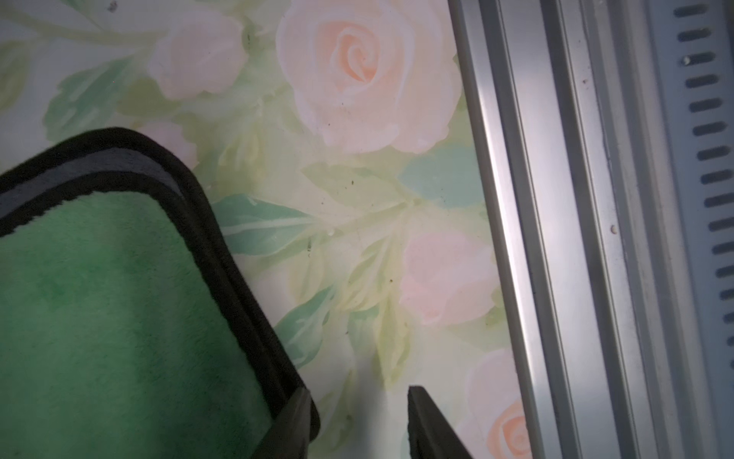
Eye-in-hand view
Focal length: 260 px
lateral correction for the metal rail at column 556, row 199 = 0.095m to the right
hand-cam up/down offset from the gripper axis to the metal rail at column 556, row 199 = 0.047m up
the metal rail at column 556, row 199 along-axis offset from the jaw tips = 0.058m
